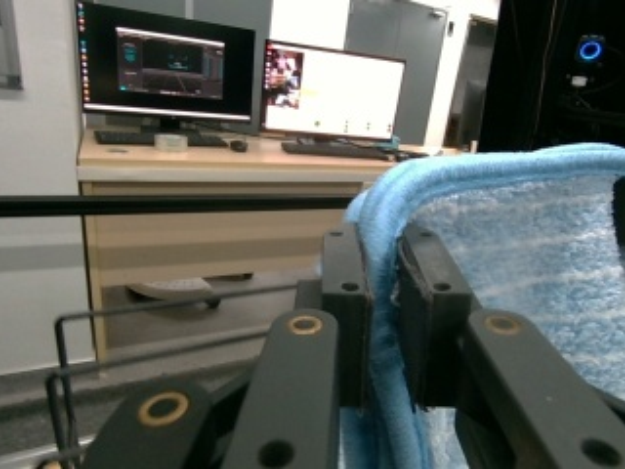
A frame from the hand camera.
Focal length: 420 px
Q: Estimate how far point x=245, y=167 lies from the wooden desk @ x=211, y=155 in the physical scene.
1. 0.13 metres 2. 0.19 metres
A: 1. 0.13 metres
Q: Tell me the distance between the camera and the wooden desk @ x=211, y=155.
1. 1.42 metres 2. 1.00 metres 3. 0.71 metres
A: 1. 1.42 metres
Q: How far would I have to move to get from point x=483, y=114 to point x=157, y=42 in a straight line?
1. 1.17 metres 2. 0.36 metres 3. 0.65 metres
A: 1. 1.17 metres
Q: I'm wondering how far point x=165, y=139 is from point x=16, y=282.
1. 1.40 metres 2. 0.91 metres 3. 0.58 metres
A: 3. 0.58 metres
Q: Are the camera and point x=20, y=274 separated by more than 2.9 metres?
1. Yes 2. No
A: 2. No
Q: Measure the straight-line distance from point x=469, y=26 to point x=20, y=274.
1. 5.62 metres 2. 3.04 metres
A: 1. 5.62 metres
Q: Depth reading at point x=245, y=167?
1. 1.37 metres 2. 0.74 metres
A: 1. 1.37 metres
